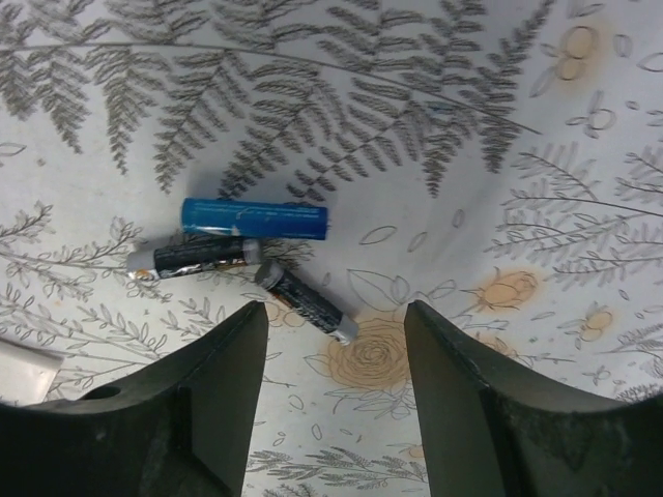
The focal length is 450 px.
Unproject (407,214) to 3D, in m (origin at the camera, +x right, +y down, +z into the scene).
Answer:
(0.024, -0.011, 0.142)

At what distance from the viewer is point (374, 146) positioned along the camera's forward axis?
12.9cm

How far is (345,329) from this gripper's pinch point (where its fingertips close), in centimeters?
1.3

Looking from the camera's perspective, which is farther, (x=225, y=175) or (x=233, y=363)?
(x=225, y=175)

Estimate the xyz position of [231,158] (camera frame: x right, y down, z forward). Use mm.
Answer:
(-29, -26, 129)

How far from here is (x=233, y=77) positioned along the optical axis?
0.116 m

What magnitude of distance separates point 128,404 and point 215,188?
8.1 cm

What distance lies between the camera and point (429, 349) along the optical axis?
0.109 metres

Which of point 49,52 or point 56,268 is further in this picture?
point 56,268

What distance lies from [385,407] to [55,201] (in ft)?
0.498

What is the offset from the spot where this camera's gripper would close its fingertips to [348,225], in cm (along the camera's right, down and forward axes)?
(0.4, -2.7, -0.5)

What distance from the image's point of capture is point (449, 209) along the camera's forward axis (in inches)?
5.59

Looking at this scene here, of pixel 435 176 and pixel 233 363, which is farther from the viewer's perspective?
pixel 435 176

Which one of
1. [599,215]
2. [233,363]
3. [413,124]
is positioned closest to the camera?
[233,363]

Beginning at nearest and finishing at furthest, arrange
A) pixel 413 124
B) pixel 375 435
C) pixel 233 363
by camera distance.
pixel 233 363 → pixel 413 124 → pixel 375 435

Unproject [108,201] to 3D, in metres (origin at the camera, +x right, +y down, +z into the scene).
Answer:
(-0.067, -0.014, 0.135)

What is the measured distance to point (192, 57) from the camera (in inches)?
4.45

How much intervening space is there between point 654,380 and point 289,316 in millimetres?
169

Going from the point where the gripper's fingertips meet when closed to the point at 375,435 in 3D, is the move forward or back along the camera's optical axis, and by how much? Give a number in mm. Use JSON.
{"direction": "forward", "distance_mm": 63}

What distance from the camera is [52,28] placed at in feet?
0.354

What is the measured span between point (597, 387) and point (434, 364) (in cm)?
14.0

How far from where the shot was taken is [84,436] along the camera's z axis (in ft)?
0.154

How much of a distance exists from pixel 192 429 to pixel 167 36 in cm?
9.1

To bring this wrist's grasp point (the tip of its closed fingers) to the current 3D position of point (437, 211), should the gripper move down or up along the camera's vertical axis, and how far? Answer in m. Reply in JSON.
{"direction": "up", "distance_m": 0.032}

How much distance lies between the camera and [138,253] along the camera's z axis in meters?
0.143

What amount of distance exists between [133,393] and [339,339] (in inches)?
3.76

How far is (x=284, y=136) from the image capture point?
12.6 cm
